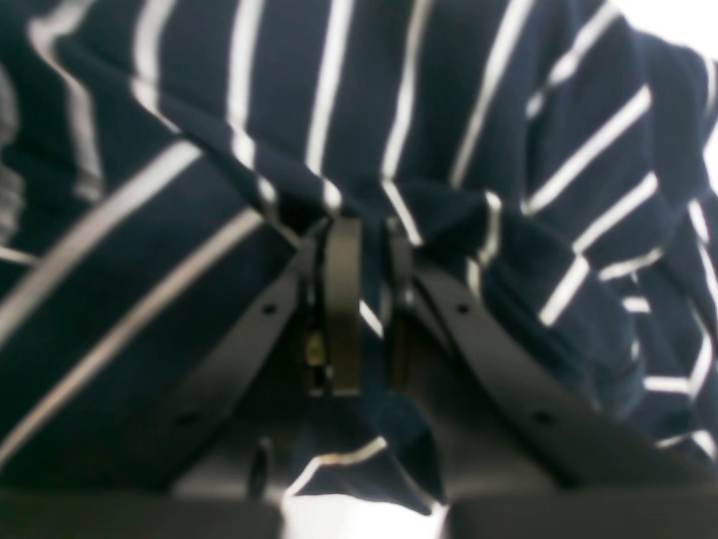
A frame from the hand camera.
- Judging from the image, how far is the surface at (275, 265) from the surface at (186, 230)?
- 25 mm
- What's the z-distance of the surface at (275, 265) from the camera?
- 112 mm
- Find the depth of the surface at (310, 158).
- 114 mm
